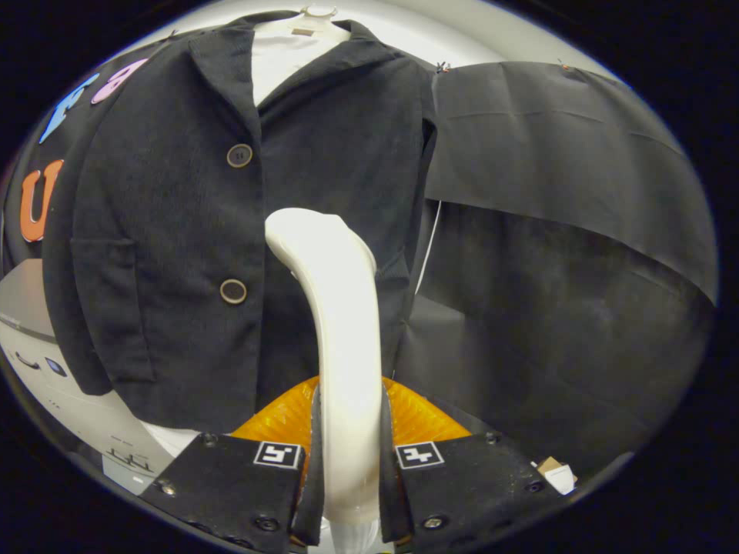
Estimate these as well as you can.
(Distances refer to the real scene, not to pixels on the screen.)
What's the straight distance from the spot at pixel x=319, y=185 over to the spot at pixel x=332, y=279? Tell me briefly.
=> It comes to 11.9 cm.
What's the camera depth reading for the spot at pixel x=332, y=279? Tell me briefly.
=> Looks like 12.8 cm.
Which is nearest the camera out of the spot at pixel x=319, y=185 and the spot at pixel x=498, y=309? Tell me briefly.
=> That would be the spot at pixel x=319, y=185.
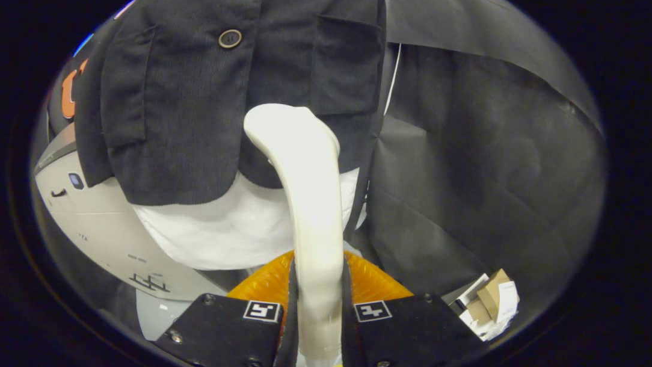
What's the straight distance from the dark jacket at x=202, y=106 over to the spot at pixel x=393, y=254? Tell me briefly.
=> It comes to 104.4 cm.
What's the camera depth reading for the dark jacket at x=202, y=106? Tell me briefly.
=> Looks like 14.6 cm.
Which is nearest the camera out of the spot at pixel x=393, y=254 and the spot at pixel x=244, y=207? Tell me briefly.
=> That would be the spot at pixel x=244, y=207.
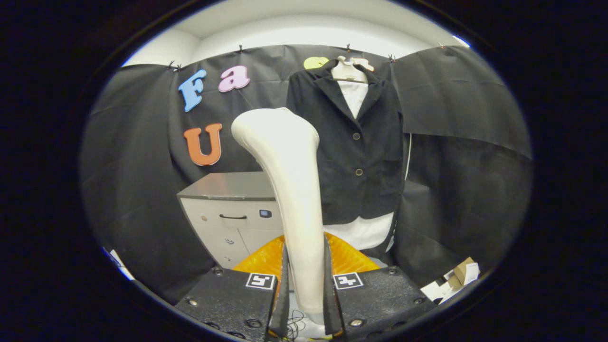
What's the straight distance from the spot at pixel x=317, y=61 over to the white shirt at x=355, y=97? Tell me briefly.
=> It comes to 63.4 cm.
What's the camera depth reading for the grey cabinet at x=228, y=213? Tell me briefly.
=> Looks like 48.5 cm.
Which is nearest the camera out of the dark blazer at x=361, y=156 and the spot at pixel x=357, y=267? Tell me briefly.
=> That would be the spot at pixel x=357, y=267.
